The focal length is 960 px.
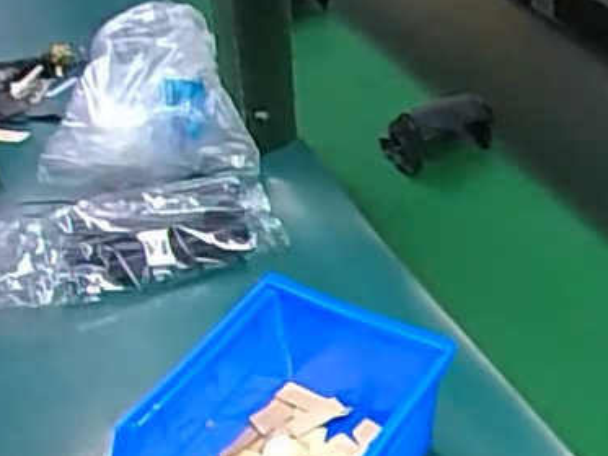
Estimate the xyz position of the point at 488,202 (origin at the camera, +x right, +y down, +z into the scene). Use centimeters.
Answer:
(13.0, -1.8, 67.5)

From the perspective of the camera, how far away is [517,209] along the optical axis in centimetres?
66.6

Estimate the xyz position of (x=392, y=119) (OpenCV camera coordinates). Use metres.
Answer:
(0.064, -0.078, 0.705)

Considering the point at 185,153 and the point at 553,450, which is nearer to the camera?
the point at 553,450

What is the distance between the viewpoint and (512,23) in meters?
0.926

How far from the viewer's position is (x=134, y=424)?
16.52 inches

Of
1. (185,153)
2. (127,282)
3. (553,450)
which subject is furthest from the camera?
(185,153)

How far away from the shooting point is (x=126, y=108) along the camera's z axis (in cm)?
64.7

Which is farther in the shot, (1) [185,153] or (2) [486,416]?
(1) [185,153]

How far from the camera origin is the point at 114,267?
59.2 cm

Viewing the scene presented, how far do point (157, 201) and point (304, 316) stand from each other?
19.1 cm

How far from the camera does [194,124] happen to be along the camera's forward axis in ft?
2.147

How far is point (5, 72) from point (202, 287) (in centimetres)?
31.9

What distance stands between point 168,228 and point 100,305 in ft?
0.210

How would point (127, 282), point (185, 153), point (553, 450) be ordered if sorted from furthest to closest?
point (185, 153)
point (127, 282)
point (553, 450)

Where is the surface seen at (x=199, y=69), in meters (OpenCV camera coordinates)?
(-0.070, -0.107, 0.664)

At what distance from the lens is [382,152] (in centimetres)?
69.7

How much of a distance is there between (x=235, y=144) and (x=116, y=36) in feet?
0.350

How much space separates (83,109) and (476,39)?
0.441 meters

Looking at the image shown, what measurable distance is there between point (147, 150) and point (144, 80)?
0.046 meters

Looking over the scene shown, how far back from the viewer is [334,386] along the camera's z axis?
50.5cm

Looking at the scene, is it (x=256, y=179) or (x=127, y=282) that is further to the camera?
(x=256, y=179)

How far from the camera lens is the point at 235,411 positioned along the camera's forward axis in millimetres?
488
